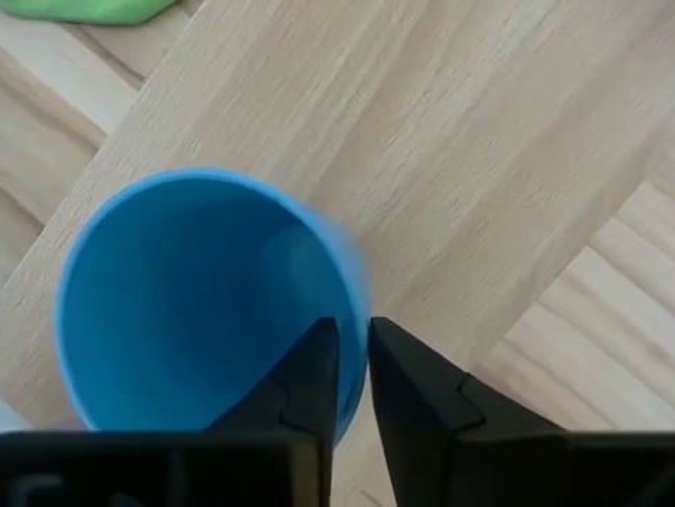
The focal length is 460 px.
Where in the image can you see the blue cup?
[207, 295]

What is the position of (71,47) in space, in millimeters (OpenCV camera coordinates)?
(-210, -163, 349)

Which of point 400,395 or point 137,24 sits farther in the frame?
point 137,24

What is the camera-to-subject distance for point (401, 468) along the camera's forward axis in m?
0.08

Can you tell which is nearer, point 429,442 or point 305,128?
point 429,442

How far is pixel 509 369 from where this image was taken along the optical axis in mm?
346

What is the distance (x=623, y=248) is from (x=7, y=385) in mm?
394

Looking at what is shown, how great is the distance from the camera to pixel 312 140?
0.670 ft

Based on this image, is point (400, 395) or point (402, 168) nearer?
point (400, 395)

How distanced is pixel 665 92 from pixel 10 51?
438mm

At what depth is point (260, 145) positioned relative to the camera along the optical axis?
0.675 feet

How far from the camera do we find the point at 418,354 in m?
0.08

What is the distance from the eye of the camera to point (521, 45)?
0.637 ft

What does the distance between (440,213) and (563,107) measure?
0.216 feet

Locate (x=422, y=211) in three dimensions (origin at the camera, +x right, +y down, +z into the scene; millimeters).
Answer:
(37, -18, 204)

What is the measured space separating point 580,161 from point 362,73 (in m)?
0.10

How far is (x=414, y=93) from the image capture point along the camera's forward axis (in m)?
0.20

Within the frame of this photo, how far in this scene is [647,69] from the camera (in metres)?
0.19
